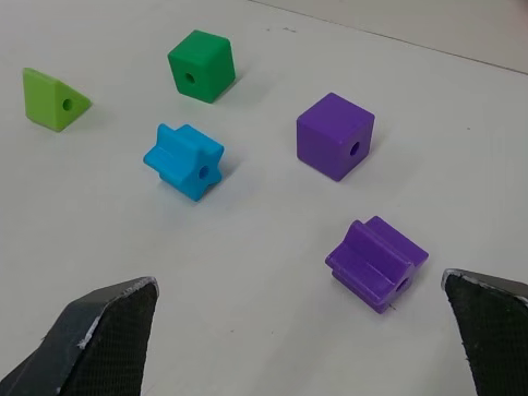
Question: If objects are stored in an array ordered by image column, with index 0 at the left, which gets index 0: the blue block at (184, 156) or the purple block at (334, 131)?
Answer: the blue block

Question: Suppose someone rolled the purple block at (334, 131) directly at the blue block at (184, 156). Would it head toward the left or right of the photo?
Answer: left

